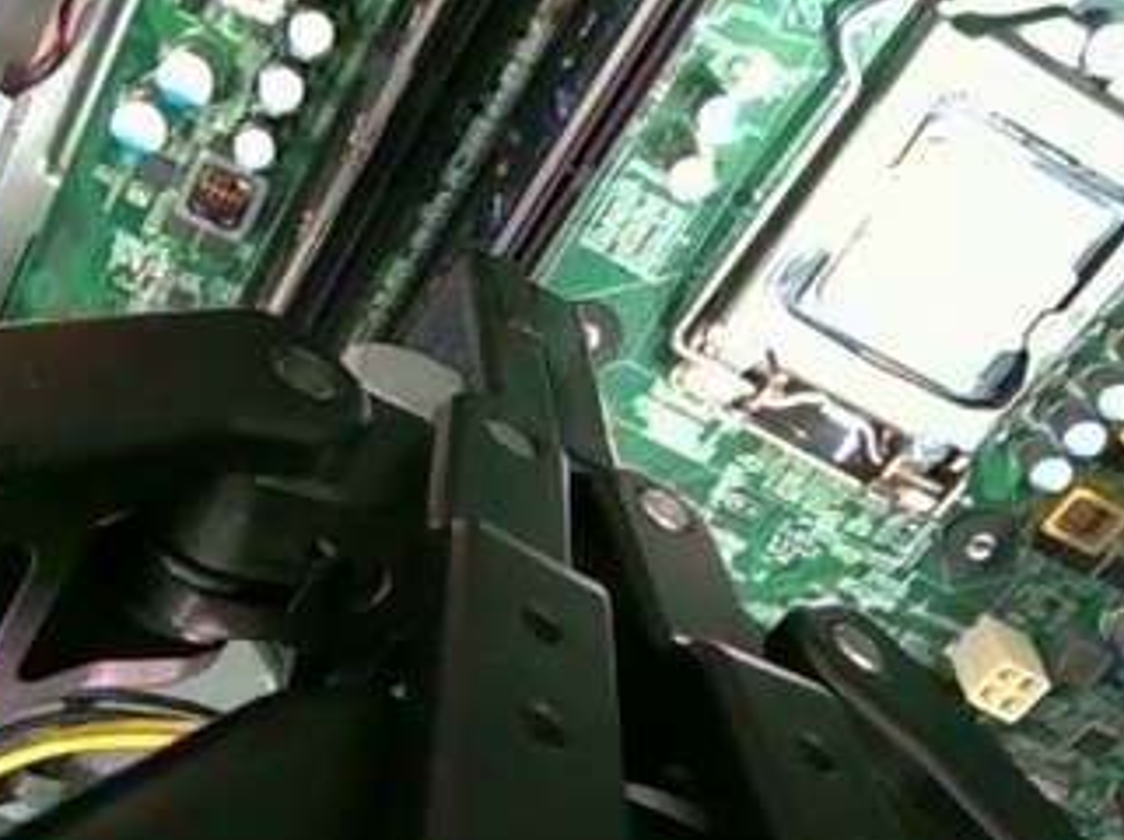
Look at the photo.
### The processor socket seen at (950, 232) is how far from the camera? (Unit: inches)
The depth is 7.7 in.

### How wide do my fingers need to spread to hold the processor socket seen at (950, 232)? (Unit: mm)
Somewhere near 48 mm.

